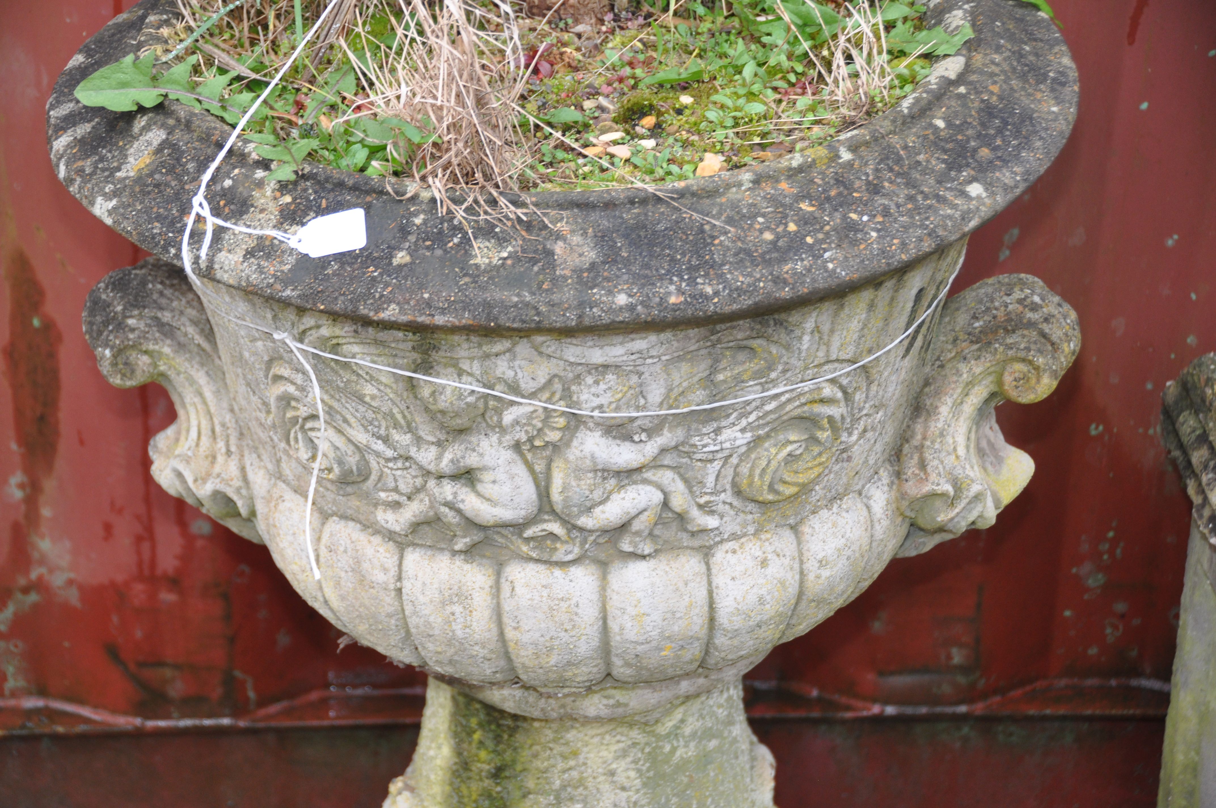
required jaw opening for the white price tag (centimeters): 1.9
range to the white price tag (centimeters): 89.0
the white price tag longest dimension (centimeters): 4.0
